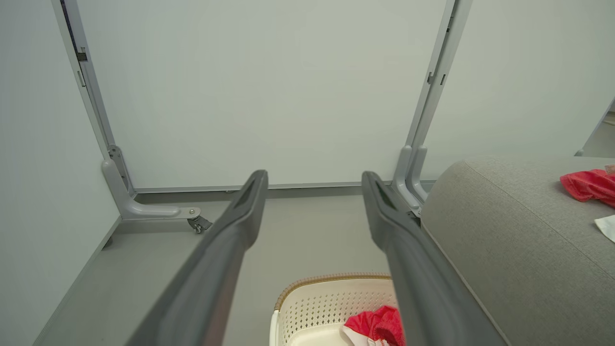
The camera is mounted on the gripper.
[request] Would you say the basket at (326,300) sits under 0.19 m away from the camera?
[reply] no
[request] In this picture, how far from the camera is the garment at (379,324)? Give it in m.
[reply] about 0.471 m
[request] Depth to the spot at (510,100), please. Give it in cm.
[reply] about 84.3 cm
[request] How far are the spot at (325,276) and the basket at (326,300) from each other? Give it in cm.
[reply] about 6.7 cm
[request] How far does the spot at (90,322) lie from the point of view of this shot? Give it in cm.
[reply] about 48.2 cm
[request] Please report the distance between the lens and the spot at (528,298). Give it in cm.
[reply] about 37.7 cm
